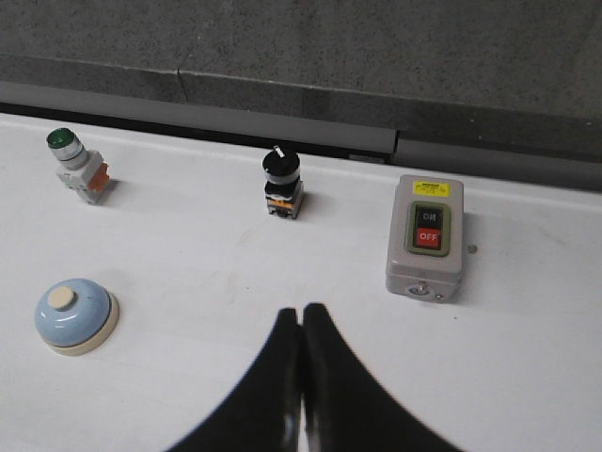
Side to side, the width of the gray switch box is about 5.8 centimeters.
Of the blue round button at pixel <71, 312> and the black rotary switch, the black rotary switch is taller.
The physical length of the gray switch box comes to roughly 10.8 centimeters.
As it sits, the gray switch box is 5.4 centimeters tall.
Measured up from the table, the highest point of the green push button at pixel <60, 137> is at 8.3 centimeters.
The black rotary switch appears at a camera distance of 43.5 centimeters.
